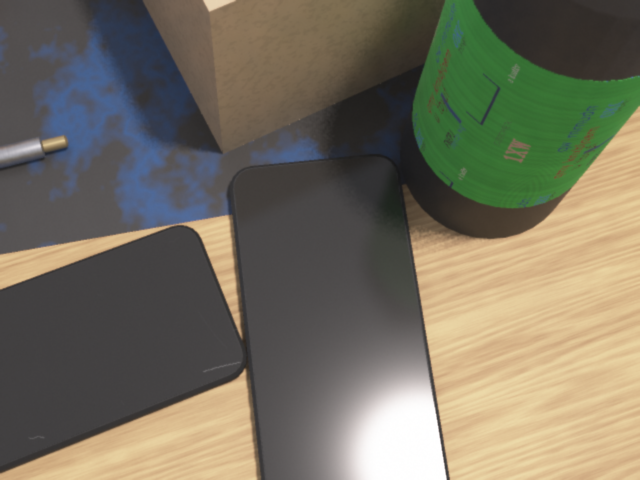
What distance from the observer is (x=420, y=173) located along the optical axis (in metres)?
0.418

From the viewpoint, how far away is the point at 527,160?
35.4 centimetres

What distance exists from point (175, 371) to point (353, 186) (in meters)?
0.108

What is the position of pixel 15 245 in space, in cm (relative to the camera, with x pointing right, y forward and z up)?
(-12.8, 42.6, -0.2)

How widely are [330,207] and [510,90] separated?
131mm

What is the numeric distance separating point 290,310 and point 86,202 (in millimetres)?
100

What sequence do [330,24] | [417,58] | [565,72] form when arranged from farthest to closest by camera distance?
1. [417,58]
2. [330,24]
3. [565,72]

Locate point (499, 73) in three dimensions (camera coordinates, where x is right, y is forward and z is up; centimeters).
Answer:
(5.5, 31.1, 5.1)

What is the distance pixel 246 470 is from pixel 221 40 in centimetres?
16.9

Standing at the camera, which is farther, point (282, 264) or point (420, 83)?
point (282, 264)

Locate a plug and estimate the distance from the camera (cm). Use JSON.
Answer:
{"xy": [29, 150], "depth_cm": 43.0}

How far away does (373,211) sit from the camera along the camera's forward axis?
43.0cm

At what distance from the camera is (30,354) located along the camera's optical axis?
1.326 feet

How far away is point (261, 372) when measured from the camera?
1.333 feet

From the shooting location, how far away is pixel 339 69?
1.384ft

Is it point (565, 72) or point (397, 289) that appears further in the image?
point (397, 289)

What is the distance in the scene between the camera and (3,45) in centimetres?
45.4

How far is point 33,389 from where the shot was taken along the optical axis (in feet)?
1.312
